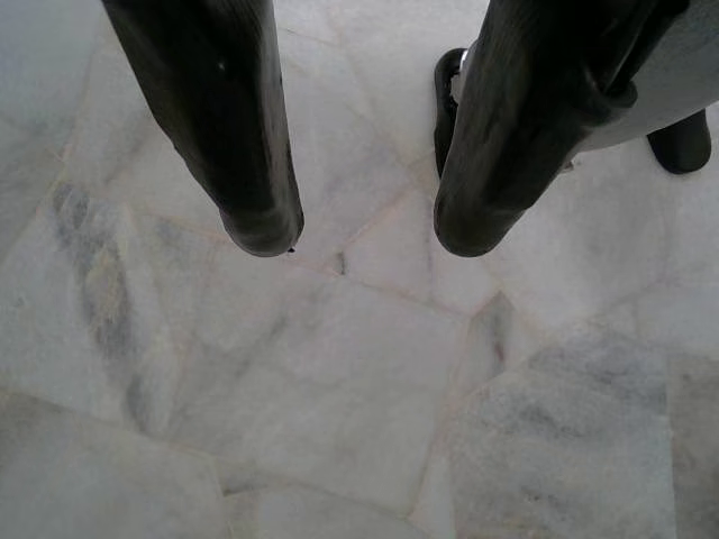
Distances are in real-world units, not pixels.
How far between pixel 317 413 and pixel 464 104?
0.62 meters

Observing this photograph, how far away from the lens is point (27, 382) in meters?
0.66

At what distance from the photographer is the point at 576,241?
614 mm

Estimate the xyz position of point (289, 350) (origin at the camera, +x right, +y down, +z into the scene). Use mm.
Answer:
(-105, 121, 641)

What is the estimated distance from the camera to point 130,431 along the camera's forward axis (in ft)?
2.17

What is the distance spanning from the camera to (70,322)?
2.141ft

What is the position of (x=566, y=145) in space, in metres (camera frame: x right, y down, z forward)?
(0.028, -0.017, 0.061)

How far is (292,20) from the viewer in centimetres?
59.4

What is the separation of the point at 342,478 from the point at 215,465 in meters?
0.19

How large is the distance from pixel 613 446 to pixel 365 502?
0.37 meters

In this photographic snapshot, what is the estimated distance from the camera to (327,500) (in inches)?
25.73

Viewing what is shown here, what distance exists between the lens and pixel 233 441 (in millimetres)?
653

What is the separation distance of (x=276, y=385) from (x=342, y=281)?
0.18m

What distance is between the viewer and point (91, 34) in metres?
0.61

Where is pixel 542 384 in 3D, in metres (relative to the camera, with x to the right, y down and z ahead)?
(0.256, 0.167, 0.631)

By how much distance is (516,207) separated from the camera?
0.07m

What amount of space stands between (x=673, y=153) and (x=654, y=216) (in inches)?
3.36

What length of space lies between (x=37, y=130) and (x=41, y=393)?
0.39 m
